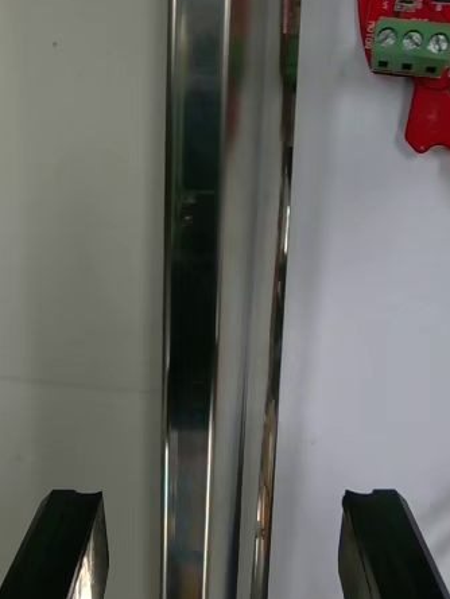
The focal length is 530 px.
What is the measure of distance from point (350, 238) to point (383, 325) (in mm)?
24

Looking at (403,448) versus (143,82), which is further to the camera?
(403,448)

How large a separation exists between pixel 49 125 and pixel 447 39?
94 mm

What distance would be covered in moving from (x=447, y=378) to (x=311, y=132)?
0.072 meters

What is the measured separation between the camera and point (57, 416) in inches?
6.28

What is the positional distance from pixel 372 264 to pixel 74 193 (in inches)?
3.06

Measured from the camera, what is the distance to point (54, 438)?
0.532 ft

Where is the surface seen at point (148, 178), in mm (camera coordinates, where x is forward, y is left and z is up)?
(132, 19, 31)

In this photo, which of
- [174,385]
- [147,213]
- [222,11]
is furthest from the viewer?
[147,213]

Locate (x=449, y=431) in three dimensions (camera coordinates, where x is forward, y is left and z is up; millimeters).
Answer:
(144, -60, -35)

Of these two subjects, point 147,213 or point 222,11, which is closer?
point 222,11

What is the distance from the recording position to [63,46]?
4.84 inches

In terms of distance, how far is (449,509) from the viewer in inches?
6.00

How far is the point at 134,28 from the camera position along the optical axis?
0.393 ft

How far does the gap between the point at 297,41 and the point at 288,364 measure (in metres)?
0.080

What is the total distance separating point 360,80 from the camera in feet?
0.387

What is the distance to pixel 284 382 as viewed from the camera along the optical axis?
14.5 centimetres

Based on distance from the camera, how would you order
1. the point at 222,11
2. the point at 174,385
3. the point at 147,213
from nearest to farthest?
the point at 222,11
the point at 174,385
the point at 147,213

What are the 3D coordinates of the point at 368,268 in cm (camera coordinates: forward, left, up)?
(13.2, -3.6, 0.8)

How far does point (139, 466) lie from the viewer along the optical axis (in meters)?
0.162

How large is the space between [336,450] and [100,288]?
0.078 meters

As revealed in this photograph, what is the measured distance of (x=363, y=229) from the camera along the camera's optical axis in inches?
5.09
